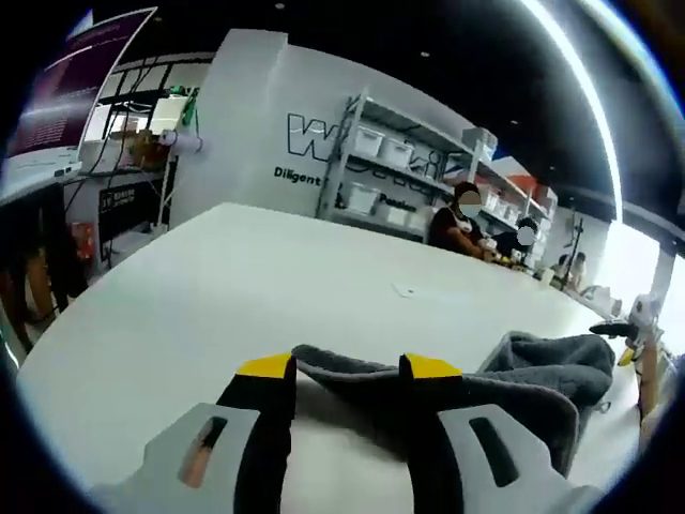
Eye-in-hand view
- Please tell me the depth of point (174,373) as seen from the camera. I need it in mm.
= 114
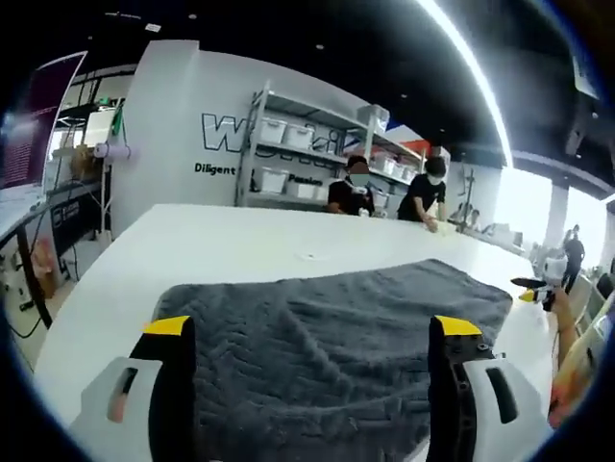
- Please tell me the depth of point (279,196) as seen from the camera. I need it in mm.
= 2167
